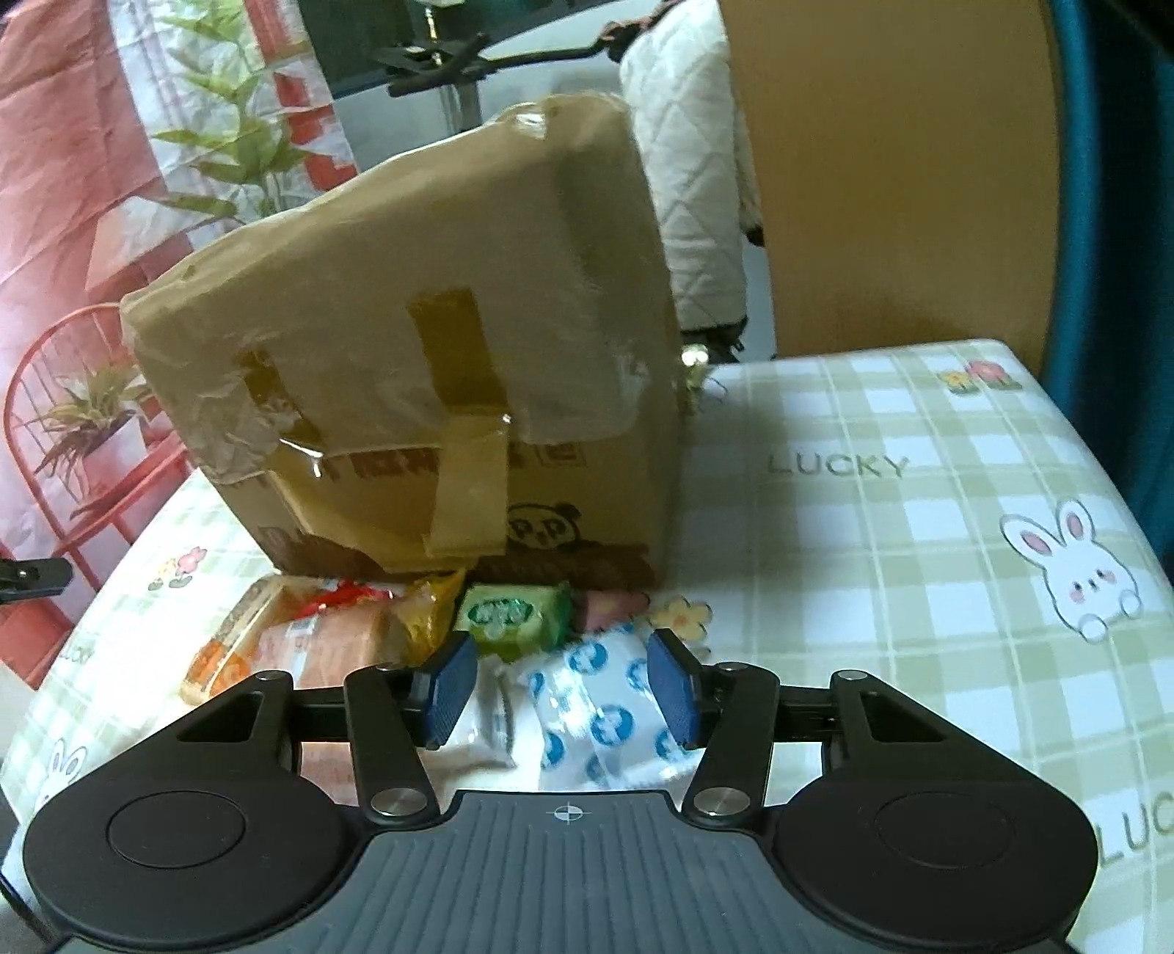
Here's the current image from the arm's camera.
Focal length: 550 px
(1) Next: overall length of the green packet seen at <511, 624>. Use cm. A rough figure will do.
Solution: 6 centimeters.
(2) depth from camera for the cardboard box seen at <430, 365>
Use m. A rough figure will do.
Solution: 0.23 meters.
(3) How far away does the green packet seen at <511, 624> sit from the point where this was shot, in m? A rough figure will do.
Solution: 0.29 meters.
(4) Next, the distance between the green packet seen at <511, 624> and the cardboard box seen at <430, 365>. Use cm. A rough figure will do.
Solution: 14 centimeters.
